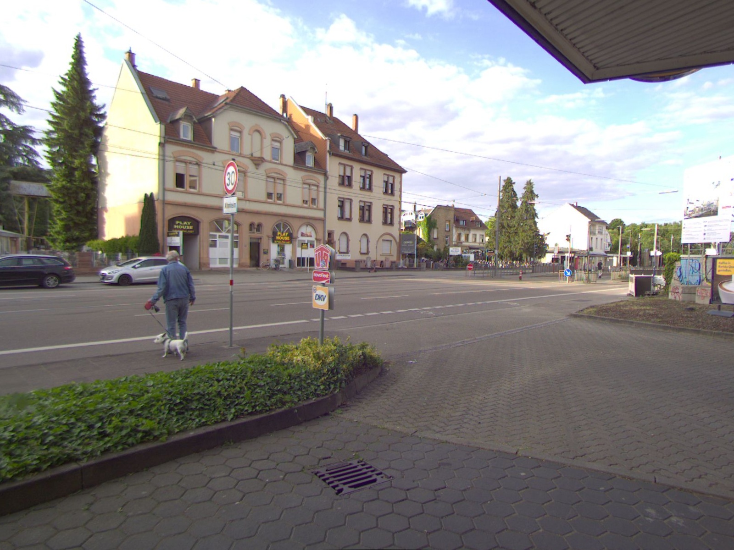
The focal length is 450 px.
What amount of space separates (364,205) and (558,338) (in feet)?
136

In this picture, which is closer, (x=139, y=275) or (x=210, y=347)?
(x=210, y=347)

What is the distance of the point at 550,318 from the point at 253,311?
8.63 m

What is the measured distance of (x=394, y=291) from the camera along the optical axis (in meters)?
20.4

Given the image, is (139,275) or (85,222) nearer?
(139,275)

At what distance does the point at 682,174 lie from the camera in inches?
737

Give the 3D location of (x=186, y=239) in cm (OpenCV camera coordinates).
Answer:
(-1453, -279, 3696)

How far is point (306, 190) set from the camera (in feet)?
142

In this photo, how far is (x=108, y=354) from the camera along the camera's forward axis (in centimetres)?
745

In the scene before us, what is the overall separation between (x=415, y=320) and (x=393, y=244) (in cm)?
4122

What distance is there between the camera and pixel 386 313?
13.9 metres

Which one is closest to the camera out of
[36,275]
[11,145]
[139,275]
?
[36,275]

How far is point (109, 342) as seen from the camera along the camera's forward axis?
29.3 feet

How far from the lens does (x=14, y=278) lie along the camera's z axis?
68.1 ft

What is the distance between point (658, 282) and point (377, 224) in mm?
31953

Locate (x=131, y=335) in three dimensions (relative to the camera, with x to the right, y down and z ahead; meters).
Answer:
(-4.89, 1.21, 9.54)

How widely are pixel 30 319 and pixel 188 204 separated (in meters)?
25.2

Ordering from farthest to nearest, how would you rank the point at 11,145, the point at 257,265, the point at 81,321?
1. the point at 11,145
2. the point at 257,265
3. the point at 81,321

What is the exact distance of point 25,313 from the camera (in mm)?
11910

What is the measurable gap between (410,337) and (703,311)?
8356 mm

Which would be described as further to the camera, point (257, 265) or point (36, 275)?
point (257, 265)

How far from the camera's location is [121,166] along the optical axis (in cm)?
3697

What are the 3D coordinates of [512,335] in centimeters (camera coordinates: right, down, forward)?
(328, 130, 1007)
